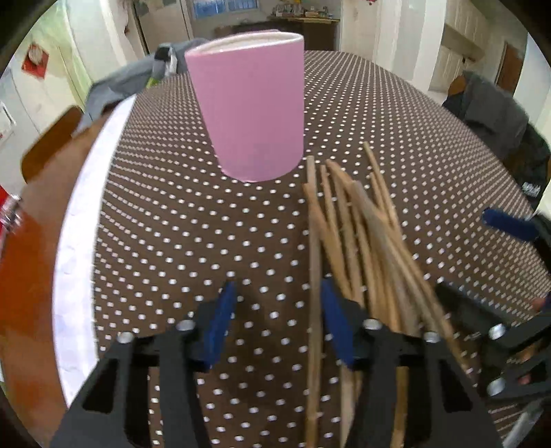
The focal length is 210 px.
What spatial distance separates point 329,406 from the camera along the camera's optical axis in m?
0.090

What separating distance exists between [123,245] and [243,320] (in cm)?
12.6

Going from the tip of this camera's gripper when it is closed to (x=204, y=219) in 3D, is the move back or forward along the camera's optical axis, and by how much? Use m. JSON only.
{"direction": "forward", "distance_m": 0.029}

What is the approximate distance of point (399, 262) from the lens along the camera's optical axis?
0.124 m

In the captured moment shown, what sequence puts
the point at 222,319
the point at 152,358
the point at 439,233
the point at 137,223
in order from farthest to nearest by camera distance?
the point at 137,223 > the point at 439,233 > the point at 222,319 > the point at 152,358

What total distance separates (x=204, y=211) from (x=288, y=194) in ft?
0.225

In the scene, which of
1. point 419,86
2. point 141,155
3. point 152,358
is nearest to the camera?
point 152,358

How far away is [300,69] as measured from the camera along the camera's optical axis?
0.351 ft

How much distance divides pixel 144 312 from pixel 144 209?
0.096m

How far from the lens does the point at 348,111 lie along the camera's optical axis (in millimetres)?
233

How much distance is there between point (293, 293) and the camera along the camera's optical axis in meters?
0.128

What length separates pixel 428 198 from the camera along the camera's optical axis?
0.160 meters

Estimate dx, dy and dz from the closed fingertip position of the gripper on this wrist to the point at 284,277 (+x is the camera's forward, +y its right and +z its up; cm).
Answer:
(0.3, 0.5, 0.4)

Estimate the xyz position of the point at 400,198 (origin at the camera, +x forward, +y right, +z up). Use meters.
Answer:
(0.160, 0.107, 0.028)

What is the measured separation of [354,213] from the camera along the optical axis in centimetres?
15.4

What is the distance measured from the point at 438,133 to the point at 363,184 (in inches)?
7.79

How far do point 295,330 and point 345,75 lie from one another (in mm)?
423

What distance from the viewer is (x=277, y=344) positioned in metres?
0.112

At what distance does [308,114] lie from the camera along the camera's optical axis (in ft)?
0.746

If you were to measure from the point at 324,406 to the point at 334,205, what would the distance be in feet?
0.466

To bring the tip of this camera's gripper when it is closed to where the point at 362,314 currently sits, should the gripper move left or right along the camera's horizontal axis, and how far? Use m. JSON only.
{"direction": "right", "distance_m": 0.038}

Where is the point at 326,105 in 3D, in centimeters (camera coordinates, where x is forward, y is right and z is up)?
(24.0, 6.5, 16.4)

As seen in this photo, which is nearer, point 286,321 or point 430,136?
point 286,321

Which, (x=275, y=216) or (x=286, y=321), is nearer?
(x=286, y=321)

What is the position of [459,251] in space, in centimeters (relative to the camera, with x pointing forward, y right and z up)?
(13.1, 15.6, -1.8)

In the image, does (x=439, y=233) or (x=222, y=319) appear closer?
(x=222, y=319)

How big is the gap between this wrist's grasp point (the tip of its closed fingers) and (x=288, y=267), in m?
0.014
